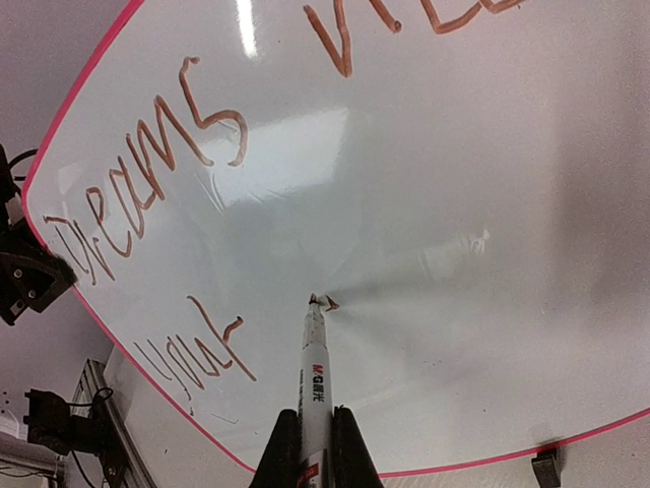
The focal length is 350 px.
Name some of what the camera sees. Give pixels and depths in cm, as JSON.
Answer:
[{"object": "marker", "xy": [314, 377], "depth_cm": 10.3}]

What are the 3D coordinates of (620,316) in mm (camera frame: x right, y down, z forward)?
(128, 30, 108)

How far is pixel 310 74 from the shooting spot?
0.103 meters

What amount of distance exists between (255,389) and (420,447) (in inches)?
4.22

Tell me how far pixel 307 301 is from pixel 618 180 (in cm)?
13.1

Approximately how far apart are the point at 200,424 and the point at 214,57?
10.12 inches

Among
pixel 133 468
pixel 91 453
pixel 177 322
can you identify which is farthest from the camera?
pixel 91 453

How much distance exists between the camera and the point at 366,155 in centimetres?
11.1

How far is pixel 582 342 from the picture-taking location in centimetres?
11.9

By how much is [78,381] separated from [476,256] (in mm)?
794

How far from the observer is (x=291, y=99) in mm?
109

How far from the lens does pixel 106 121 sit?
13.3 cm

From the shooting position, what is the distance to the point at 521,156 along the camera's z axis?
96mm

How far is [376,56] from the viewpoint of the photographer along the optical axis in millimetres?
95

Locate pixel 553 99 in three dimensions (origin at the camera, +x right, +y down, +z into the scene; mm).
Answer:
(72, -45, 84)

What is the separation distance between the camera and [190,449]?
35.9 centimetres

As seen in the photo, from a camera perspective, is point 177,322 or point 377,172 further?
point 177,322

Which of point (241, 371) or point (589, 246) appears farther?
point (241, 371)
